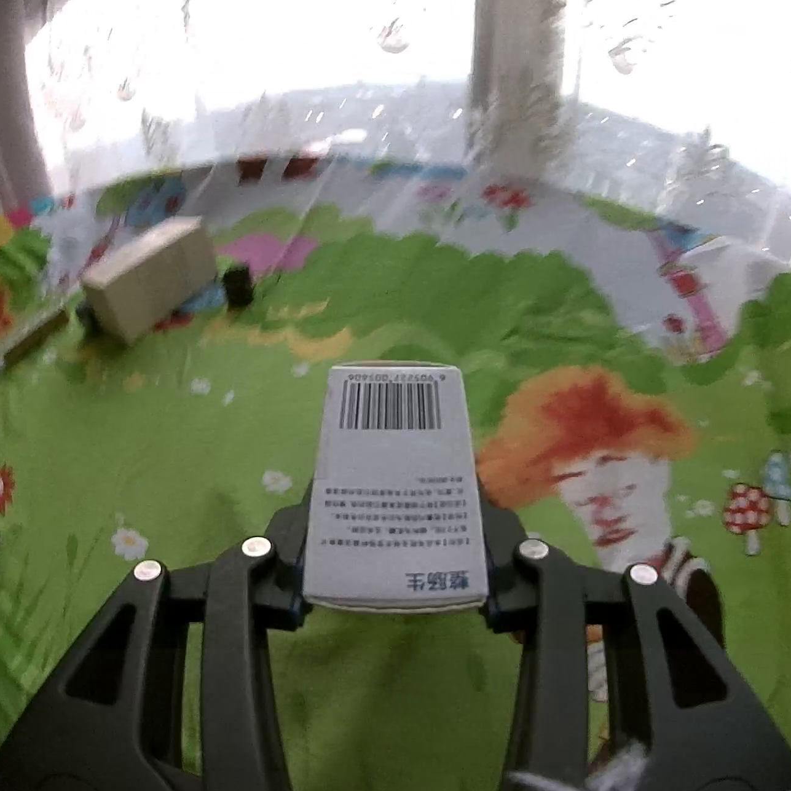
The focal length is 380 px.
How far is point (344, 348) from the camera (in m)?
0.207
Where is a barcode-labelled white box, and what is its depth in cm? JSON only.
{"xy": [396, 528], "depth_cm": 7.9}
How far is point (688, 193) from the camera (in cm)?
25.9
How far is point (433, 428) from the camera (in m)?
0.096
